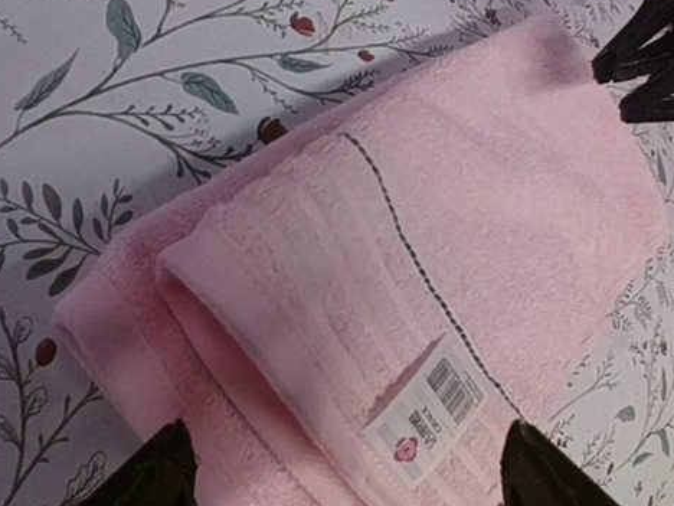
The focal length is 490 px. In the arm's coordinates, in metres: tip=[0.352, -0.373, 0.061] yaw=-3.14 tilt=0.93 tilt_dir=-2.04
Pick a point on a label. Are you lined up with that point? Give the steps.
Label: pixel (427, 418)
Spot straight below the gripper: (275, 430)
Error right in the picture ≈ 0.051 m
Error up in the picture ≈ 0.001 m
Picture right, in the arm's axes = (cos(yaw), sin(yaw)) = (cos(-3.14), sin(-3.14)) = (-1.000, -0.002)
Picture up, in the arm's axes = (-sin(yaw), cos(yaw)) = (0.002, -1.000)
Move = error right × picture right + error up × picture up = 0.051 × (-1.000, -0.002) + 0.001 × (0.002, -1.000) = (-0.051, -0.001) m
New position = tip + move = (0.352, -0.373) + (-0.051, -0.001) = (0.301, -0.374) m
Length of the move = √((-0.051)² + (-0.001)²) = 0.051 m
Lined up (within 0.02 m)? 0.051 ≥ 0.02, so no
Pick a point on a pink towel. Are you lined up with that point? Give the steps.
Pink towel: pixel (414, 263)
Spot straight below the gripper: (275, 430)
Error right in the picture ≈ 0.046 m
Error up in the picture ≈ 0.053 m
Picture right, in the arm's axes = (cos(yaw), sin(yaw)) = (cos(-3.14), sin(-3.14)) = (-1.000, -0.002)
Picture up, in the arm's axes = (-sin(yaw), cos(yaw)) = (0.002, -1.000)
Move = error right × picture right + error up × picture up = 0.046 × (-1.000, -0.002) + 0.053 × (0.002, -1.000) = (-0.046, -0.053) m
New position = tip + move = (0.352, -0.373) + (-0.046, -0.053) = (0.306, -0.426) m
Length of the move = √((-0.046)² + (-0.053)²) = 0.070 m
Lined up (within 0.02 m)? 0.070 ≥ 0.02, so no
